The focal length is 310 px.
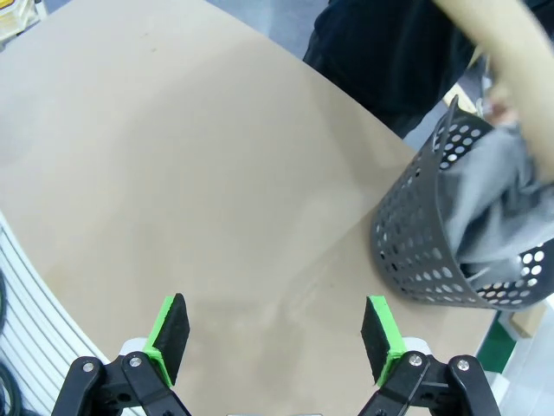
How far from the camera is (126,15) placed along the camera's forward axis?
53.4 centimetres

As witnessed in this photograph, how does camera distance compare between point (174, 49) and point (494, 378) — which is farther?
point (494, 378)

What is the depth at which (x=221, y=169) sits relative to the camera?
1.495 ft

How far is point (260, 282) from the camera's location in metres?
0.414

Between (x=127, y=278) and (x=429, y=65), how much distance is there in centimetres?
59.9

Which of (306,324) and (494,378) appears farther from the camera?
(494,378)

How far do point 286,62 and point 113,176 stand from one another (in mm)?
368

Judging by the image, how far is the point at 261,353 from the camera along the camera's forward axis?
38.5 cm

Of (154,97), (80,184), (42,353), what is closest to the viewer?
(42,353)

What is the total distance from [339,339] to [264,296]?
0.397ft

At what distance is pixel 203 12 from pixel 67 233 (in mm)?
515

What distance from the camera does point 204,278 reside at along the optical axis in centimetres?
40.3

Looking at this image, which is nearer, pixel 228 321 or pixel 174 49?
pixel 228 321

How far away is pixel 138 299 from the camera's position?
1.243ft

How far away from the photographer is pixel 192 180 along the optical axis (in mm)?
442

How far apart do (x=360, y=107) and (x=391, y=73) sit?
3.62 inches

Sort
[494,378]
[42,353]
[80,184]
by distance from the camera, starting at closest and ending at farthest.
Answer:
[42,353] < [80,184] < [494,378]

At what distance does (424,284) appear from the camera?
1.099 feet

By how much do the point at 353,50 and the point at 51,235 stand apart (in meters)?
0.609

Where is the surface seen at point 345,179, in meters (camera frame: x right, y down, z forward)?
(0.108, -0.056, 0.485)

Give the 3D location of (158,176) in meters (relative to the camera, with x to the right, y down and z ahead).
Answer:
(-0.173, -0.057, 0.436)

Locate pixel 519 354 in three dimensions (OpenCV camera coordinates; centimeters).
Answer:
(119.0, 67.8, 109.7)

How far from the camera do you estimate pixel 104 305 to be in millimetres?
367
